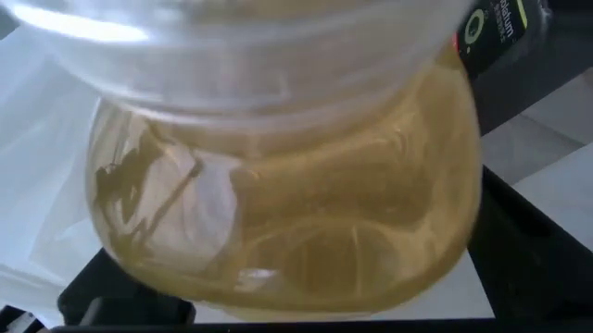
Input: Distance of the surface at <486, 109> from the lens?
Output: 14.3 cm
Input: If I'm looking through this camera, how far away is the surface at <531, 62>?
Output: 11.8 cm
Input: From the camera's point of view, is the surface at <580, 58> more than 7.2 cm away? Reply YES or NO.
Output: YES
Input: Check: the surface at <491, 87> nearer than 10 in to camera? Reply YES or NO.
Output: YES
